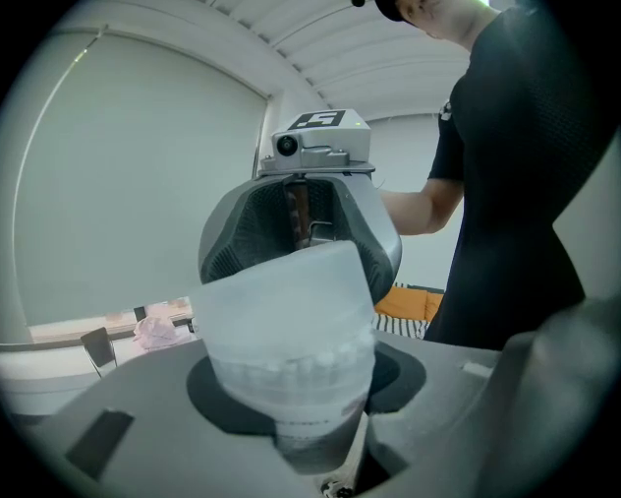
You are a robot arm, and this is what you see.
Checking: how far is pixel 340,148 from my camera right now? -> 12.2cm.
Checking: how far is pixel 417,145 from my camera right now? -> 141.5cm.
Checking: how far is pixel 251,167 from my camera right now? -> 128.0cm.
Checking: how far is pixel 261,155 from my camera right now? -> 127.1cm.
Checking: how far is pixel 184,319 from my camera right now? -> 88.4cm.
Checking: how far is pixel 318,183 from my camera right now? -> 11.4cm.
